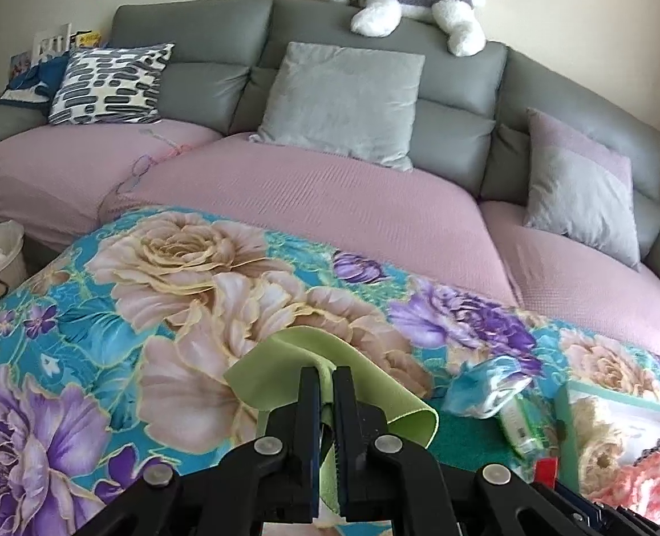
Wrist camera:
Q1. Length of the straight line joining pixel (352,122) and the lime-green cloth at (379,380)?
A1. 803 millimeters

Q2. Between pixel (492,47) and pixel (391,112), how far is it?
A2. 506 millimeters

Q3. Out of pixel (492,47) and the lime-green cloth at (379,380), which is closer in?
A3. the lime-green cloth at (379,380)

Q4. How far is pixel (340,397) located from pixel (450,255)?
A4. 487 millimeters

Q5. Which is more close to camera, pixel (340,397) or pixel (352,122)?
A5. pixel (340,397)

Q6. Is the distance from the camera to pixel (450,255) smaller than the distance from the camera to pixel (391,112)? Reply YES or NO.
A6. YES

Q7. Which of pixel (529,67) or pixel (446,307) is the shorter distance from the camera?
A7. pixel (446,307)

